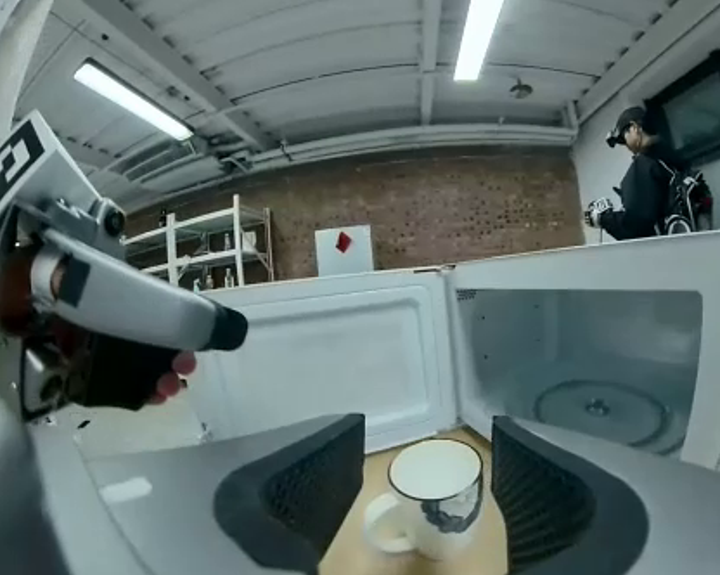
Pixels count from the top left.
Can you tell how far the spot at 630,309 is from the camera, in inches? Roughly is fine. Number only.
11
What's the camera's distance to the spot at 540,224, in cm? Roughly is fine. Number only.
256
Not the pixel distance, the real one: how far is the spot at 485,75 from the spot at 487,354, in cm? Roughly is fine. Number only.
278
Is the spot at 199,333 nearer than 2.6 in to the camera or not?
no
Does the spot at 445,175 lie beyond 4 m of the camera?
no
